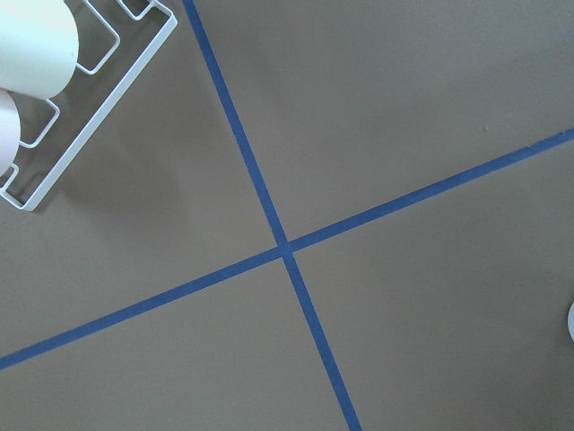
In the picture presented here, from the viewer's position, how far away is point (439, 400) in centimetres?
35.0

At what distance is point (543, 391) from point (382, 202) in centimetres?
20.6

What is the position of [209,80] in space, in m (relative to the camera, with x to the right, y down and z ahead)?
(-0.073, -0.128, 0.389)

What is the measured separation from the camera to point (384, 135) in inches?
14.81

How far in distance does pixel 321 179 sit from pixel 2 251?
0.300 m

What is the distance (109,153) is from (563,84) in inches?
16.45

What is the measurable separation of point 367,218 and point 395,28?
180 millimetres

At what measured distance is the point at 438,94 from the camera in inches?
14.88

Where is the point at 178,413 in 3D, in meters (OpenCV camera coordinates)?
(-0.093, 0.168, 0.359)

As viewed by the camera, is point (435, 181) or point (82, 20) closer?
point (435, 181)

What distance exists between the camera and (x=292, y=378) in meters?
0.358

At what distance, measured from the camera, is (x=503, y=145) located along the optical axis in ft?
1.215

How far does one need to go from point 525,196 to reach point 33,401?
468mm

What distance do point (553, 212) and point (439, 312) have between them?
0.133 meters

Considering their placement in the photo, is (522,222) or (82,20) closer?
(522,222)

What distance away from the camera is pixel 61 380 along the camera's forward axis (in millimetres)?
367

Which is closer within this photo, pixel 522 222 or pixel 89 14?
pixel 522 222

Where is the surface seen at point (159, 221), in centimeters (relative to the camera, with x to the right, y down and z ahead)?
(-11.6, 0.3, 37.8)

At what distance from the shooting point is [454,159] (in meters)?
0.371

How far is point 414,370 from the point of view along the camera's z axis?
1.161 ft

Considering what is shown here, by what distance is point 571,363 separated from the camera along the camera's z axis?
34.8 cm
